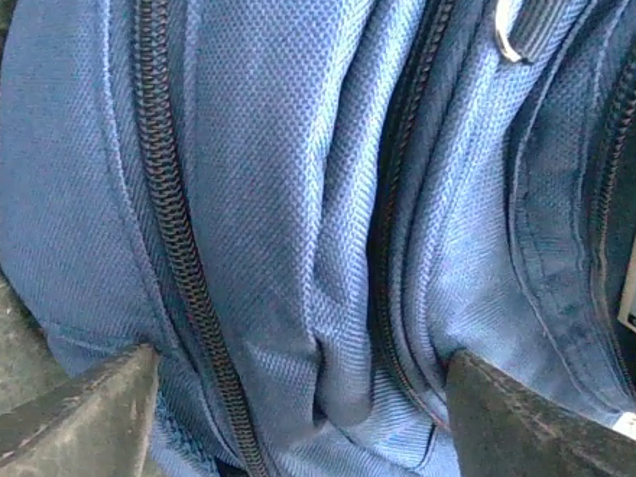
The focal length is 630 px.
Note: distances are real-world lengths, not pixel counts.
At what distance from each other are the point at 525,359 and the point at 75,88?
0.112 meters

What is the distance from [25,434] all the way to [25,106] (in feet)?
0.241

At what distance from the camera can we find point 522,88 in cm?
10.6

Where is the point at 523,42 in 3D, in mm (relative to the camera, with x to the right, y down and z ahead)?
(32, -31, 101)

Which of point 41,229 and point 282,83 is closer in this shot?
point 282,83

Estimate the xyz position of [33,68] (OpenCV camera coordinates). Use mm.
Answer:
(-57, -34, 127)

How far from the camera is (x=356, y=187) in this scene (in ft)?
0.355

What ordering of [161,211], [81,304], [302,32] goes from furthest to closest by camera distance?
[81,304] > [161,211] > [302,32]

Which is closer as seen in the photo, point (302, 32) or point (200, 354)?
point (302, 32)

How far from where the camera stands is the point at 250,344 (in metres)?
0.127

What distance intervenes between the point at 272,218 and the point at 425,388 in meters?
0.054

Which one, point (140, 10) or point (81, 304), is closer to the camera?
point (140, 10)

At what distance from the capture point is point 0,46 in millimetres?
149

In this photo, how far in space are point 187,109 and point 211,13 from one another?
17 mm

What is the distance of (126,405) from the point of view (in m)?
0.118

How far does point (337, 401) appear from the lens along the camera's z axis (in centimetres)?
13.0

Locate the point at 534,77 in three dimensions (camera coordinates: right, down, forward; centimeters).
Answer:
(3.6, -2.7, 10.6)

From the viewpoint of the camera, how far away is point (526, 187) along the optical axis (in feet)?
0.390

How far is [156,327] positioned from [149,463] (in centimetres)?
12.3

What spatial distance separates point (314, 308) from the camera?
0.383 ft

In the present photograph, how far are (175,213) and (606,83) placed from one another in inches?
3.14

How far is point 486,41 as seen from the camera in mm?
100

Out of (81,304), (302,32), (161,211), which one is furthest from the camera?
(81,304)
